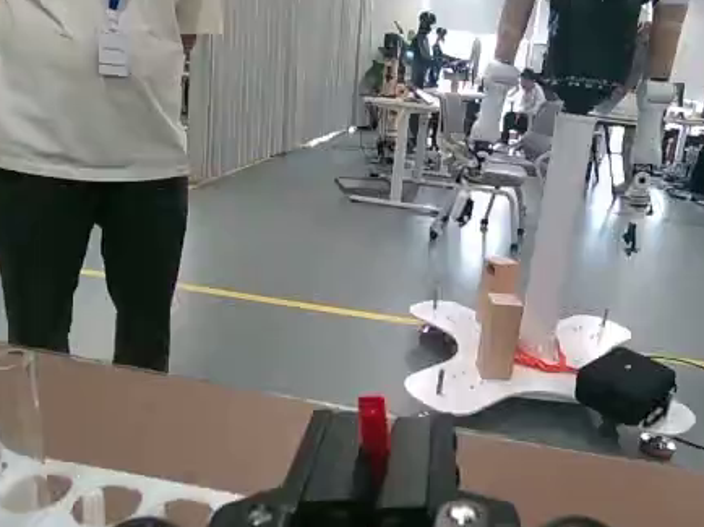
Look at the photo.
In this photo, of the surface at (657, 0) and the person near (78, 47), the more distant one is the surface at (657, 0).
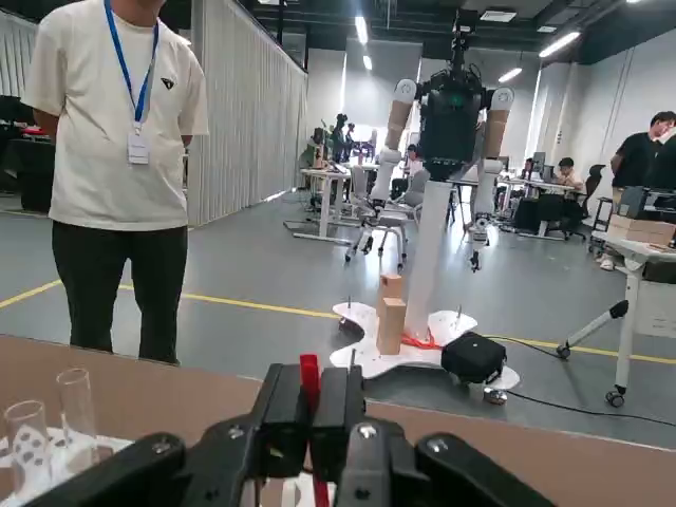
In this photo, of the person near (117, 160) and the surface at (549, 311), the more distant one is the surface at (549, 311).
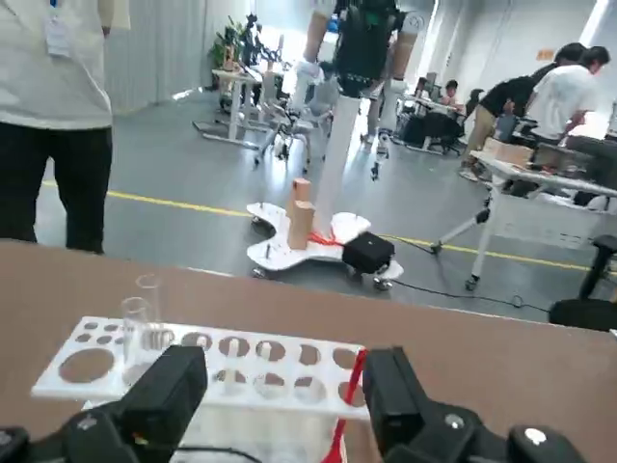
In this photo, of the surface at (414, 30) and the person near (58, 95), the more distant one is the surface at (414, 30).
